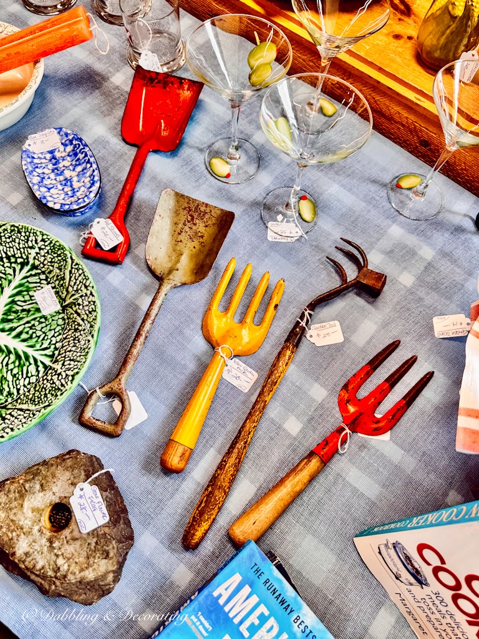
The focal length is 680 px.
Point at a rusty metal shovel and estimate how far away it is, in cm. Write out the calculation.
Location: (175, 267)
Edge pixels: (98, 430), (202, 202)
Size in the image = sqrt((202 - 98)^2 + (430 - 202)^2) = 251 px
Real size: about 26.9 cm
Depth = focal length * real size / size in the image = 680 * 26.9 / 251 = 72.9 cm
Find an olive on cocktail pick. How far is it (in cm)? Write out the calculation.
Location: (261, 62)
Edge pixels: (256, 85), (266, 42)
Size in the image = sqrt((266 - 256)^2 + (85 - 42)^2) = 44 px
Real size: about 4.7 cm
Depth = focal length * real size / size in the image = 680 * 4.7 / 44 = 72.6 cm
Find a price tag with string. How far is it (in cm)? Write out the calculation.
Location: (89, 505)
Edge pixels: (88, 531), (91, 475)
Size in the image = sqrt((91 - 88)^2 + (531 - 475)^2) = 56 px
Real size: about 5.2 cm
Depth = focal length * real size / size in the image = 680 * 5.2 / 56 = 63.1 cm
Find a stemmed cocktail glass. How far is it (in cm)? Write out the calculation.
Location: (237, 80)
Edge pixels: (232, 182), (241, 15)
Size in the image = sqrt((241 - 232)^2 + (182 - 15)^2) = 167 px
Real size: about 18.5 cm
Depth = focal length * real size / size in the image = 680 * 18.5 / 167 = 75.3 cm
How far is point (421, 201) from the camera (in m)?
0.800
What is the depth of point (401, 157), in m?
0.834
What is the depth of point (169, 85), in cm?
83.1
